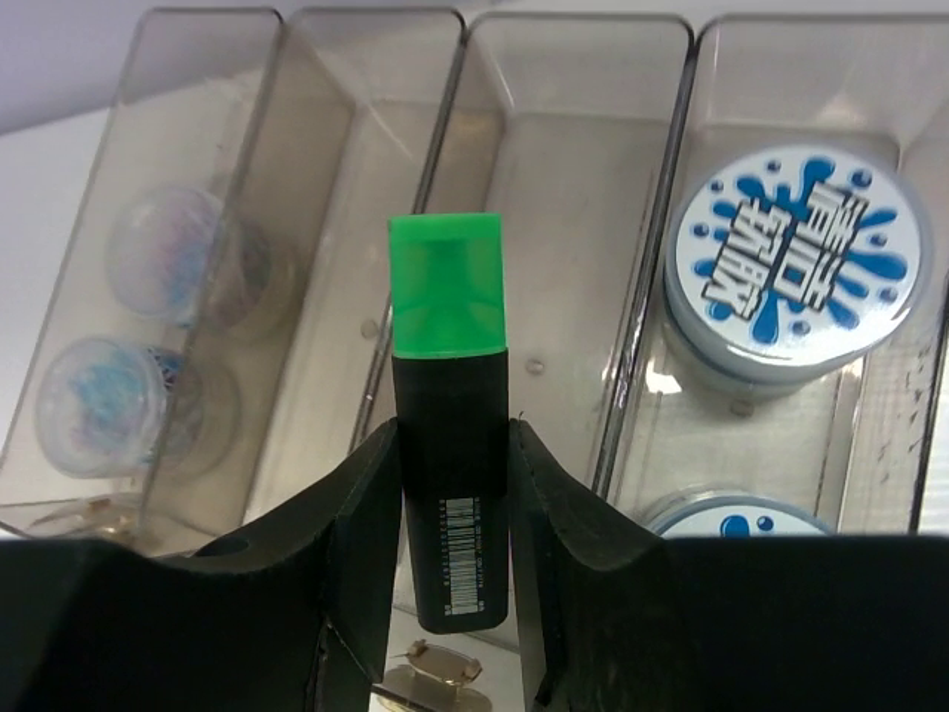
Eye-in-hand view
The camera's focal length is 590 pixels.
Report the depth value at the green highlighter at x=450, y=352. Tell me briefly.
=> Roughly 12.8 cm from the viewpoint.
how long is the thing, the green highlighter at x=450, y=352
Tell me briefly.
=> Estimated 10.0 cm.
Could you tell me the width of the green highlighter at x=450, y=352? Tell me briefly.
=> 2.4 cm wide.
